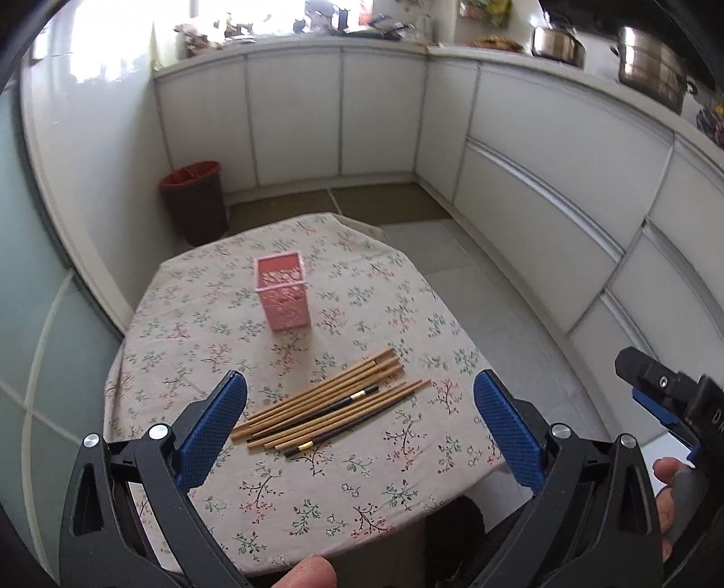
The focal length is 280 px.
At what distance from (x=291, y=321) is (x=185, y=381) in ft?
0.656

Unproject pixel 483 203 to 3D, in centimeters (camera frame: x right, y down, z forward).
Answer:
(44.1, -33.6, 90.6)

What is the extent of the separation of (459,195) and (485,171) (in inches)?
7.60

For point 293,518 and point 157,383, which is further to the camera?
point 157,383

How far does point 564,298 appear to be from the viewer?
0.643m

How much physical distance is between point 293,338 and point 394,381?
0.560ft

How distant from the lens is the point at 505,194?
2.587ft

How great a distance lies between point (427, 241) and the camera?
3.585 feet

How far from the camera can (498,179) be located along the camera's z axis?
798 millimetres

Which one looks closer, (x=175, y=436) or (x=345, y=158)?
(x=175, y=436)

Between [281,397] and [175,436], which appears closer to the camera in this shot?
[175,436]

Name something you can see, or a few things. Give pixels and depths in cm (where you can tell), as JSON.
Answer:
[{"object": "red-lined bin", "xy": [195, 199], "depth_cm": 84.5}, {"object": "glass door", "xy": [27, 317]}, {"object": "empty pink perforated holder", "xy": [283, 296], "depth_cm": 36.2}, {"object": "floral tablecloth", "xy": [217, 326], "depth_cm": 43.6}]

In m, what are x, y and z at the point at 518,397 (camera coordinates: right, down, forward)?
(0.424, 0.273, 0.634)

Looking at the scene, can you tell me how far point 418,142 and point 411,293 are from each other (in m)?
1.045

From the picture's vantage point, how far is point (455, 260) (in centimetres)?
101.9

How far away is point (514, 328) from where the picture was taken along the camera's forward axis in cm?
80.2

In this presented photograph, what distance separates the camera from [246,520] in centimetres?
23.2

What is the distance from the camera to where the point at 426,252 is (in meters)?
1.045
